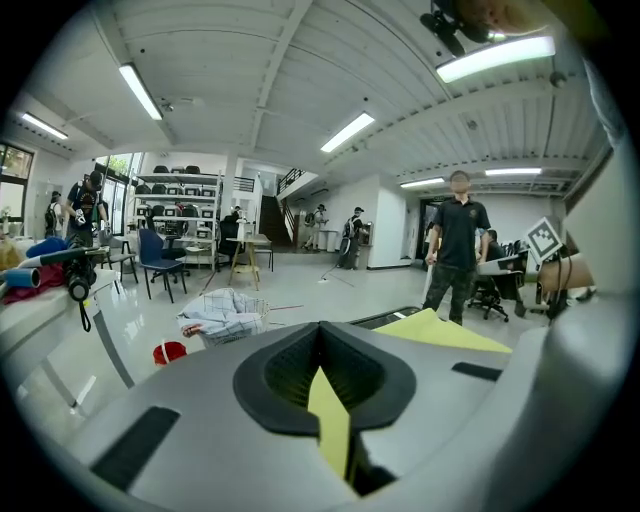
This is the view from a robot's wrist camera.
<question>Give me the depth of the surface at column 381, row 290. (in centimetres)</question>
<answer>246.6 centimetres</answer>
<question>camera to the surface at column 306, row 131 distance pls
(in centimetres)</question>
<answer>239.2 centimetres</answer>
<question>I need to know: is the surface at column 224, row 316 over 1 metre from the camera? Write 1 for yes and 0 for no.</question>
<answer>0</answer>
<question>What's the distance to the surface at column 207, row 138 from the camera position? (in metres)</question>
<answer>2.342 metres</answer>
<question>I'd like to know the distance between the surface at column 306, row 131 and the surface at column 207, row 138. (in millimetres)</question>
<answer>2159 millimetres</answer>
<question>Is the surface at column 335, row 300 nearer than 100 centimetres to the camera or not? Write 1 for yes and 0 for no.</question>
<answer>0</answer>
